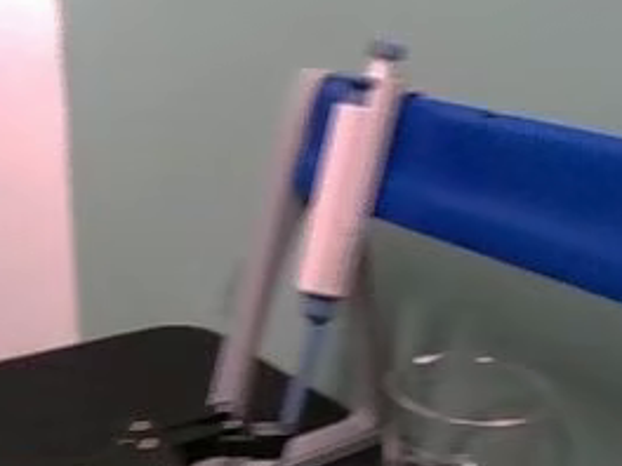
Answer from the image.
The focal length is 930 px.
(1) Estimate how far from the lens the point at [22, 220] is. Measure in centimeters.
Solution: 106.9 centimeters
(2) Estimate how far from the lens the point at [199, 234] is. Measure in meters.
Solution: 0.883 meters
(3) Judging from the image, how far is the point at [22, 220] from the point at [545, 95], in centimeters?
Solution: 70.3 centimeters
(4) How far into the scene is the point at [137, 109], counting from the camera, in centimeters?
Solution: 93.4 centimeters
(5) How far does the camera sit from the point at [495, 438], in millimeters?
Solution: 470 millimeters
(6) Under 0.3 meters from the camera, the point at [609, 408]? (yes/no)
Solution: No
